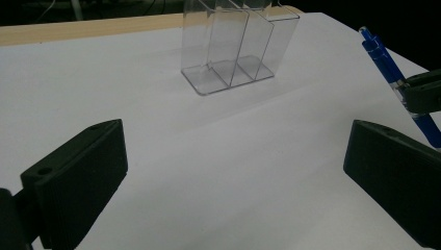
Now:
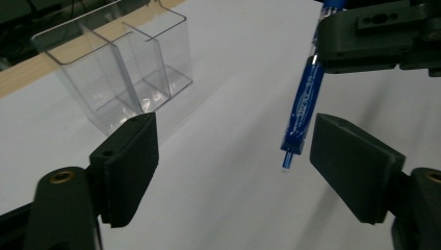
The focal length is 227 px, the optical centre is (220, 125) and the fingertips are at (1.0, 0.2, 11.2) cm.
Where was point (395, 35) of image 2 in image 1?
out of view
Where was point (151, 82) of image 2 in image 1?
[240, 64]
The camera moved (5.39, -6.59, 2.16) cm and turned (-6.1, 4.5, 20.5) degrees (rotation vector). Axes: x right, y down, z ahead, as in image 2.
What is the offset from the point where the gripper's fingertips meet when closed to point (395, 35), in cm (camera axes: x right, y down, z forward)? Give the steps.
Match in image 1: out of view, so can't triangulate
Estimated depth ~ 10.5 cm
Right of the camera = (x - centre x) * depth / focal length = (395 - 220) * 10.5 / 227 = 8.1 cm
Down from the camera = (y - centre y) * depth / focal length = (35 - 125) * 10.5 / 227 = -4.2 cm
Offset = (right, down, depth) - fingertips = (8.1, -4.2, 10.5) - (1.0, 0.2, 11.2) = (7.1, -4.4, -0.7) cm
Would the fingertips close on that exact spot? no
